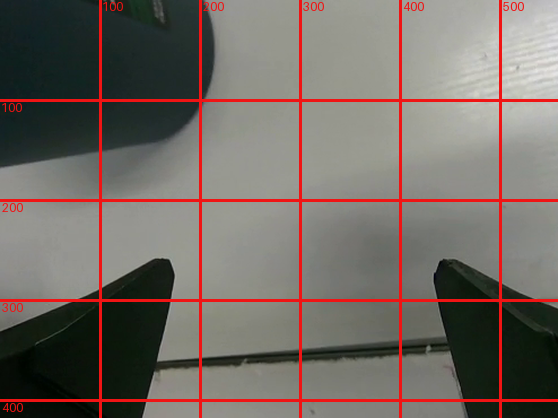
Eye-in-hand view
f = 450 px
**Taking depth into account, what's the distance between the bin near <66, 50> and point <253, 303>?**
241 millimeters

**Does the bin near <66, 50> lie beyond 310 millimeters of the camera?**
no

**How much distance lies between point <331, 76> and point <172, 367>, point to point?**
317 millimeters

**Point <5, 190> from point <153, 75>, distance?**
315 millimeters

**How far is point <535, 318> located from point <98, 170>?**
425 millimeters

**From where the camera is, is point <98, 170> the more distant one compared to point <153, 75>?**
yes

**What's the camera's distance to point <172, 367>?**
447 millimeters

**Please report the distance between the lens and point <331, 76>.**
319 millimeters

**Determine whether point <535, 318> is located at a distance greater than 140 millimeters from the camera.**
no

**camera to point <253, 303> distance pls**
388 millimeters

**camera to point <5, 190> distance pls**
513 millimeters

